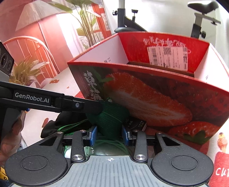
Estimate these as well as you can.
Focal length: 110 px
Which sits further from the lens, the dark cloth located at [63, 123] or the point at [52, 108]?

The dark cloth located at [63, 123] is deeper.

how far is the dark cloth located at [63, 123] from the point at [52, 108] in real life
Roughly is fine.

My estimate is 0.13 m.

Roughly how far is the point at [81, 72] from the point at [174, 111] in the actual scene? Roughly is fine.

I'd say 0.17 m.

